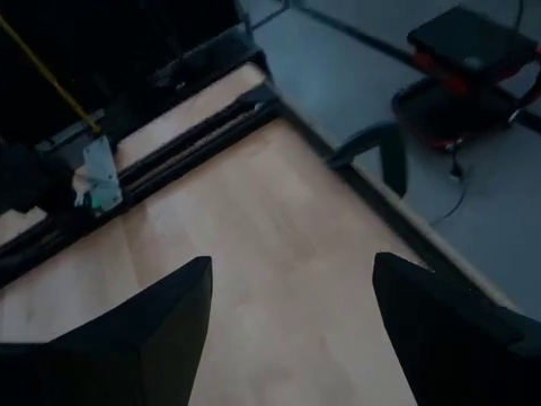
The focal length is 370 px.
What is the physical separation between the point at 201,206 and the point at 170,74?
885 millimetres

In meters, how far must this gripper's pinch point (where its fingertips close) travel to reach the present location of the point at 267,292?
0.313

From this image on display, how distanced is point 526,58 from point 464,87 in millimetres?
190

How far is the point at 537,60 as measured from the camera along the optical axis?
1197 millimetres

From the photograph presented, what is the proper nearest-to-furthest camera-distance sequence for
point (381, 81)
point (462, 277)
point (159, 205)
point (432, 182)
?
1. point (462, 277)
2. point (159, 205)
3. point (432, 182)
4. point (381, 81)

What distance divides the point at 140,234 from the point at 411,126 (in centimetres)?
123.1

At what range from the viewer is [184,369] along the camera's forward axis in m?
0.078

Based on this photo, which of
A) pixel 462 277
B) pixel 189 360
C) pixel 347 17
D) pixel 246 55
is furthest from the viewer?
pixel 347 17

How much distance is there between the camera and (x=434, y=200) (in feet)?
4.342

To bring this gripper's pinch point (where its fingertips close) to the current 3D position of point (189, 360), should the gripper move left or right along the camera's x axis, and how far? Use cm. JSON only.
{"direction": "left", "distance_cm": 2.5}

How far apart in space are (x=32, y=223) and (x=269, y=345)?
47.9 centimetres

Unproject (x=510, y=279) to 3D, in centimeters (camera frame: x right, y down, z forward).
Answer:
(71.5, 22.8, 110.8)

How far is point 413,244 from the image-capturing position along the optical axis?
15.15 inches

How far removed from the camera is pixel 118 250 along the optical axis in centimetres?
52.1

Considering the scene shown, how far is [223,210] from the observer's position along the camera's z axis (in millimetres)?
504

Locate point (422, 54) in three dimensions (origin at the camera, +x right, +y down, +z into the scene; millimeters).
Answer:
(554, -543, 1350)

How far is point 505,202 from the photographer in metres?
1.247

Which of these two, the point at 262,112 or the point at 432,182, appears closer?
the point at 262,112

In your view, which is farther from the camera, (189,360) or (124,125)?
(124,125)

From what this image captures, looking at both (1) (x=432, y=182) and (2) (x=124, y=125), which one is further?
(1) (x=432, y=182)

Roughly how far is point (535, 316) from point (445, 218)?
0.384 m

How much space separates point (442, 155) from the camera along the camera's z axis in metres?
1.428

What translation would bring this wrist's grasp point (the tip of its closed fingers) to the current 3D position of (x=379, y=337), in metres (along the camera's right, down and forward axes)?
(0.096, 0.109, 0.239)

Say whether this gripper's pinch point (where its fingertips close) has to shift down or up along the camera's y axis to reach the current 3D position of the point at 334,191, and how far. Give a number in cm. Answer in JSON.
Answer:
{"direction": "up", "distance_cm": 3.4}

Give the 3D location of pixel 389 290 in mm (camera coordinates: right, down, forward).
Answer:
(30, 22, 95)

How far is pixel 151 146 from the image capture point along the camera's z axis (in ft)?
2.096

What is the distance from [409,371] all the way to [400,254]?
0.321 metres
